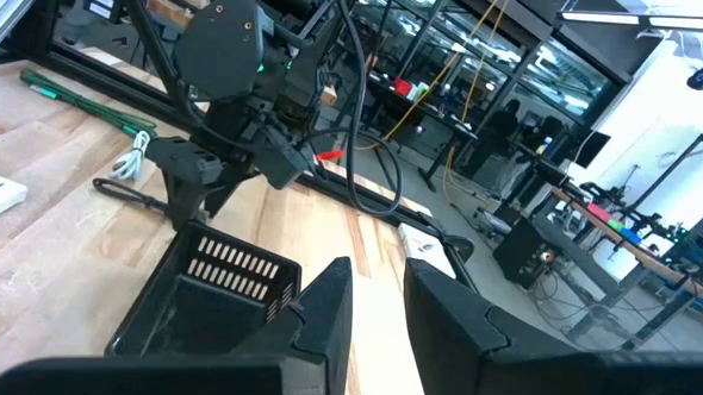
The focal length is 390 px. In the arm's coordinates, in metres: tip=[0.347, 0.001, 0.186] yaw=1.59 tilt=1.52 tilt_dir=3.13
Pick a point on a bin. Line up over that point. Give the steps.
Bin: pixel (209, 299)
Going straight down, the gripper lands: below the image
Offset right in the image ≈ -0.052 m
Offset up in the image ≈ 0.189 m
Image right, in the arm's axes = (cos(yaw), sin(yaw)) = (cos(1.59), sin(1.59)) = (-0.019, 1.000)
Image up, in the arm's axes = (-sin(yaw), cos(yaw)) = (-1.000, -0.019)
Move = offset right × image right + offset up × image up = -0.052 × (-0.019, 1.000) + 0.189 × (-1.000, -0.019) = (-0.188, -0.056) m
Goal = tip + move = (0.347, 0.001) + (-0.188, -0.056) = (0.159, -0.055) m
Distance to move = √((-0.188)² + (-0.056)²) = 0.196 m
Lined up to begin with (within 0.02 m)? 0.196 ≥ 0.02, so no
